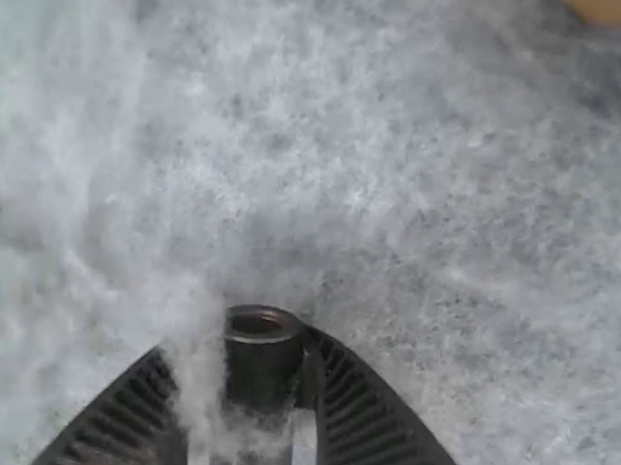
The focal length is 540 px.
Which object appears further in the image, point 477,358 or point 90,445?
point 477,358

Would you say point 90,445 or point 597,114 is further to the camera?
point 597,114

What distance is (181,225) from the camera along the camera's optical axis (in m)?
0.12

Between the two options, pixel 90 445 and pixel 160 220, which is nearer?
pixel 90 445

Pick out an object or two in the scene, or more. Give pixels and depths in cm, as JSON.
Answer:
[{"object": "black sleeve", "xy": [254, 402], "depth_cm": 10.7}]

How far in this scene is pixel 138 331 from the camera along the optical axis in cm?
12.1

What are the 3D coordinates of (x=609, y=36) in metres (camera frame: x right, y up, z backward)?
(0.059, 0.039, -0.111)

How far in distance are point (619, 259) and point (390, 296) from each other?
0.05 metres

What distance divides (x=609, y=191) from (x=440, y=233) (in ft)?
0.12

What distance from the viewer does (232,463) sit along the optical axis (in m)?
0.11

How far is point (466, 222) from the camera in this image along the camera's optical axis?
0.12m

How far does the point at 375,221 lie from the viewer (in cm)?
11.8

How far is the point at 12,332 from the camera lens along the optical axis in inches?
4.74

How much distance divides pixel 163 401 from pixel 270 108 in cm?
6.1

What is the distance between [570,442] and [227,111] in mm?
111

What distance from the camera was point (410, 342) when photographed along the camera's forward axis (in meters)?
0.12

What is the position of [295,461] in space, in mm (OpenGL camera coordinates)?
(-4, -56, -131)

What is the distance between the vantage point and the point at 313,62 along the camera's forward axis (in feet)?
0.36
